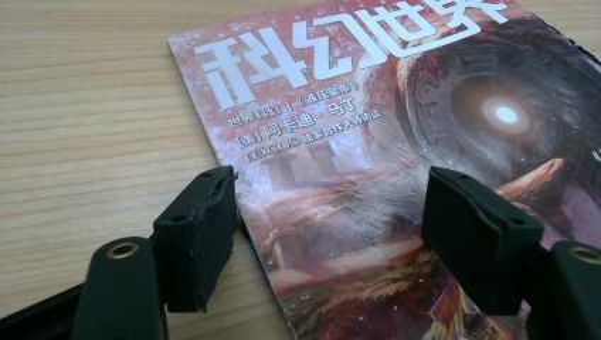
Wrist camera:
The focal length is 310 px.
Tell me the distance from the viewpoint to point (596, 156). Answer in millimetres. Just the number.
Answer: 124
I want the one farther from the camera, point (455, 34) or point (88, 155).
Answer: point (455, 34)
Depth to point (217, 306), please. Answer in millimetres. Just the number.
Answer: 103
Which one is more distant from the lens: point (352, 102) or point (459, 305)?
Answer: point (352, 102)
